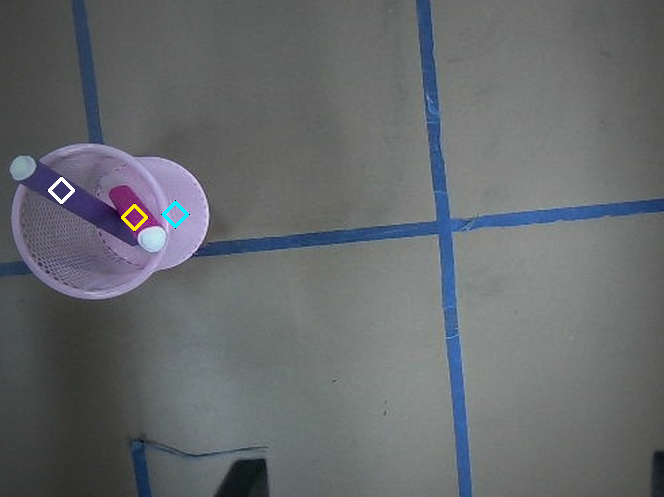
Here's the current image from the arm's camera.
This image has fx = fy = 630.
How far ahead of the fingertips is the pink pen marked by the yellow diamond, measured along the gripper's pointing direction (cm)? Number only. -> 21.5
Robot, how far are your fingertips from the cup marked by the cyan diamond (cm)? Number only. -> 29.8
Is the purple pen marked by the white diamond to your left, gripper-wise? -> yes
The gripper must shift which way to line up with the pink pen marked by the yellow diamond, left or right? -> left
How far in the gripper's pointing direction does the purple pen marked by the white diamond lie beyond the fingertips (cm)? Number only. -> 18.3
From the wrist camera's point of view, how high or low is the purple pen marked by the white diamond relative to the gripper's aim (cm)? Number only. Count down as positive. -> -6.6
